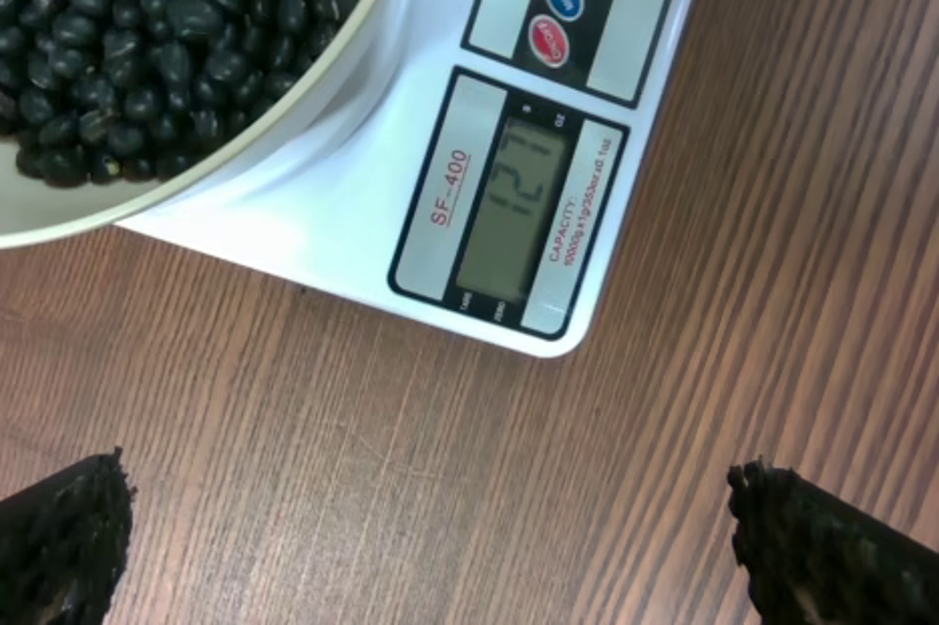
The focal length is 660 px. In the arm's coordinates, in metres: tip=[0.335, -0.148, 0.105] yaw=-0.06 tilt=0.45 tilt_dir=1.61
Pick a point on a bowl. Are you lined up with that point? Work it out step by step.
Bowl: at (206, 173)
Where the gripper would land: (462, 367)
Error right in the image ≈ -0.041 m
Error up in the image ≈ 0.048 m
Image right, in the arm's axes = (cos(yaw), sin(yaw)) = (cos(-0.06), sin(-0.06)) = (0.998, -0.060)
Image up, in the arm's axes = (-sin(yaw), cos(yaw)) = (0.060, 0.998)
Move = error right · image right + error up · image up = -0.041 · (0.998, -0.060) + 0.048 · (0.060, 0.998) = (-0.038, 0.050) m
Target = tip + move = (0.335, -0.148) + (-0.038, 0.050) = (0.297, -0.098) m
Distance to move = √((-0.038)² + 0.050²) = 0.063 m
Lined up (within 0.02 m)? 0.063 ≥ 0.02, so no
